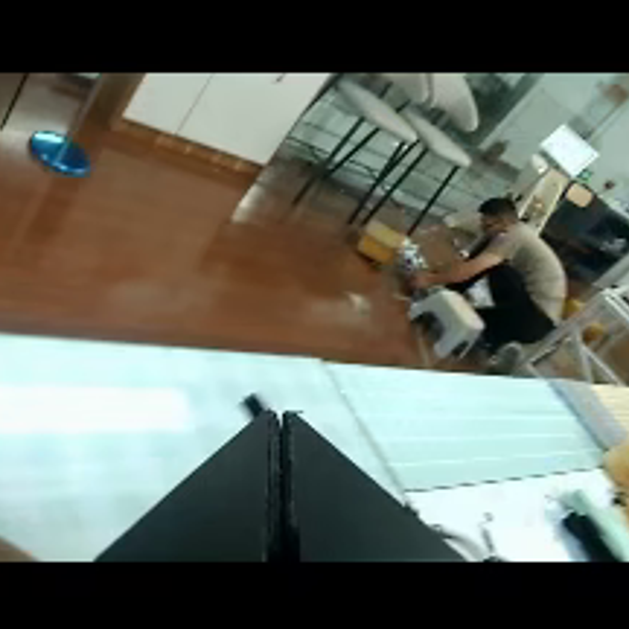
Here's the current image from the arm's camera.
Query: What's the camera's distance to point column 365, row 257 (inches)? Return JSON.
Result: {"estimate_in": 156.0}
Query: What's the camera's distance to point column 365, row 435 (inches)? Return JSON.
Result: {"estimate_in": 43.9}
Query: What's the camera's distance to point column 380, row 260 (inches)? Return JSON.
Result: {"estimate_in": 158.8}
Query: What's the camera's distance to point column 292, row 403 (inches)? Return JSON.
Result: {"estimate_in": 41.4}
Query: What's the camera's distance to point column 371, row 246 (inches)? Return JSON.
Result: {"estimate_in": 157.0}
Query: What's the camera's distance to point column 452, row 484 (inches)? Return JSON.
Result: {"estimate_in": 46.1}
